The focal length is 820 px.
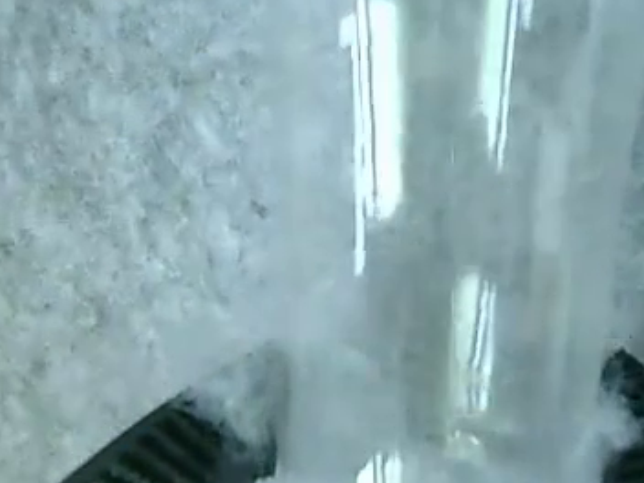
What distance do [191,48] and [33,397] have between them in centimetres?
8.5

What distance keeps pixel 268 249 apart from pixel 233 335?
0.062ft

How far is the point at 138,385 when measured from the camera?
15.8 centimetres

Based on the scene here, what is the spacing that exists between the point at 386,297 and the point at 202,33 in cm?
4.9

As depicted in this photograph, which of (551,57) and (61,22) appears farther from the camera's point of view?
(61,22)

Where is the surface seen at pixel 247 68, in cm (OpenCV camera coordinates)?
(-1.1, -2.6, 12.6)

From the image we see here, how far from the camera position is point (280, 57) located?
0.406ft

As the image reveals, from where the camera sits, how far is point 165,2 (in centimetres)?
12.8

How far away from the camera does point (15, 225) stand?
0.508 feet

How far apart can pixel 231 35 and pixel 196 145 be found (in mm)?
19

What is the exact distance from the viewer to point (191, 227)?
14.1cm

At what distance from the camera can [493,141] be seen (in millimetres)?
111

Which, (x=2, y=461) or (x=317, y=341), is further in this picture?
(x=2, y=461)

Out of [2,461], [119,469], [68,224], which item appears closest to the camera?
[119,469]

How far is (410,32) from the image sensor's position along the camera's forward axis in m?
0.11

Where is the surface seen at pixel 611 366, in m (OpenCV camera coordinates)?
(0.041, 0.018, 0.117)

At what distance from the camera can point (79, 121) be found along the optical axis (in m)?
0.14

